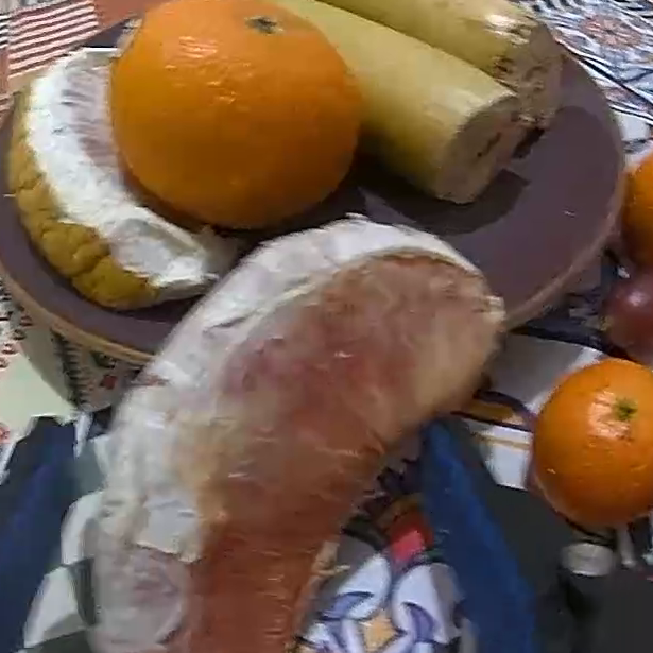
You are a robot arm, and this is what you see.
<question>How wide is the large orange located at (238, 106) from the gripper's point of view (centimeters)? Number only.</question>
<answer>6.0</answer>
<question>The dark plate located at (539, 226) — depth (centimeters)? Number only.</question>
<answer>15.5</answer>
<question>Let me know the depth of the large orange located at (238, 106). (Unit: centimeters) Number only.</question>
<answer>13.9</answer>
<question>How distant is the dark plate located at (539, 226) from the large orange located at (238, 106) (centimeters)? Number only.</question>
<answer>8.2</answer>
